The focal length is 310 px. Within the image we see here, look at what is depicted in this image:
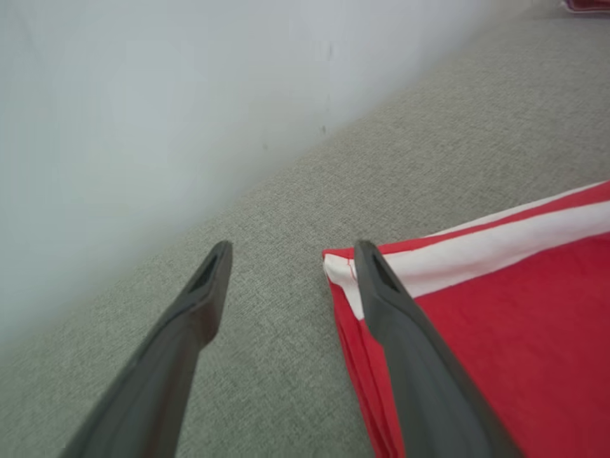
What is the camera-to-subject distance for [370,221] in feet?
0.56

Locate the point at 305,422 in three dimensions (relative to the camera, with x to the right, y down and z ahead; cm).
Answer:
(0.0, 6.7, 10.9)

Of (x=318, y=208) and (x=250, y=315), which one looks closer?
(x=250, y=315)

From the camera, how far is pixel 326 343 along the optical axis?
127 mm

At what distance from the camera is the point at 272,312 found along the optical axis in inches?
5.55

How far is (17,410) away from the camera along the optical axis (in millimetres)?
131

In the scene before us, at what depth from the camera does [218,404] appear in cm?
11.7

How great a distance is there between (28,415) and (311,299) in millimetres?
138

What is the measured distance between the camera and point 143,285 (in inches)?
6.82

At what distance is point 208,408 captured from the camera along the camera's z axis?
116 millimetres

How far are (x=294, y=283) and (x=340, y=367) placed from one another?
0.147 ft

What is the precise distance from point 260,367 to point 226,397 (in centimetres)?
1.7

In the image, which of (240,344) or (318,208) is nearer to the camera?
(240,344)

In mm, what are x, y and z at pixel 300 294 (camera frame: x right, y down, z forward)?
(-3, 30, 145)

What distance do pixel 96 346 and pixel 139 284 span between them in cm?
3.9

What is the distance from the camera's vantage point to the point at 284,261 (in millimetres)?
161
